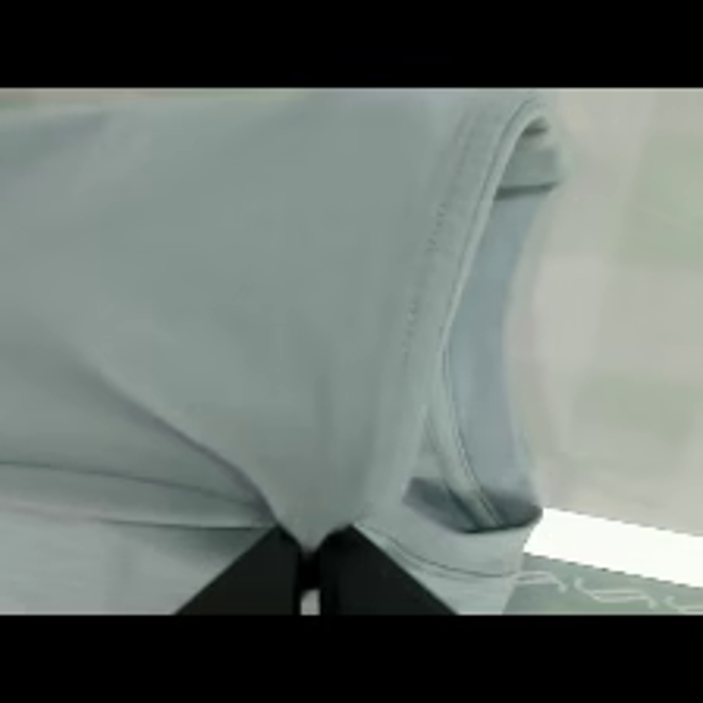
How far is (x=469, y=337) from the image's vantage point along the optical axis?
24.4 cm

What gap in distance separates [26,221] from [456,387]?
166mm

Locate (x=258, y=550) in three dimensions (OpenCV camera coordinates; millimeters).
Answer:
(-10, 36, 164)

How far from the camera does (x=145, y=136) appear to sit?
0.782 ft

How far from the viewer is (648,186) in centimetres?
22.8

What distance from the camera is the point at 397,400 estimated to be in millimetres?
256

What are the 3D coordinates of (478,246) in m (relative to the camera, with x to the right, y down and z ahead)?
(0.056, -0.047, 0.230)

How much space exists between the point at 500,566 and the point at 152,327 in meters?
0.168

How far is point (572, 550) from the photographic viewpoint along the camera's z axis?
0.294 metres

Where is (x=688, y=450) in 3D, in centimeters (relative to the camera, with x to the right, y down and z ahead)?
(14.1, 2.2, 26.6)

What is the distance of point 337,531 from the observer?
178 mm

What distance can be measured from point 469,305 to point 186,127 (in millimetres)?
110

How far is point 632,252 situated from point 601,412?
0.191 ft

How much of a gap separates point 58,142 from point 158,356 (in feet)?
0.263

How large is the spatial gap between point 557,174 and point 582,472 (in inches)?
4.49

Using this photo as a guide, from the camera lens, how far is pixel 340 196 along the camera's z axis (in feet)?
0.770

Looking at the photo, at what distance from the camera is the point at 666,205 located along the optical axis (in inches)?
9.02

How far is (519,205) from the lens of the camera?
22.5 cm
